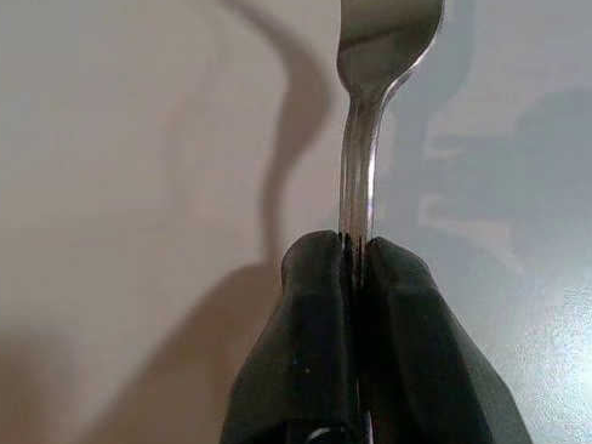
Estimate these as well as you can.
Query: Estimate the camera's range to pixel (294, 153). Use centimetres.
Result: I'd estimate 13.5 cm.
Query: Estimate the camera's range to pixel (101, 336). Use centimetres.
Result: Maybe 12.3 cm.
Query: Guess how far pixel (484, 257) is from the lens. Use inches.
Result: Maybe 4.9 in.
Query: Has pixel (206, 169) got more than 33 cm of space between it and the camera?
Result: No
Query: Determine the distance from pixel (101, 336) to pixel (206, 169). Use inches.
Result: About 2.0 in.
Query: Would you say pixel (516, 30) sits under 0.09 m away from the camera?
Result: No
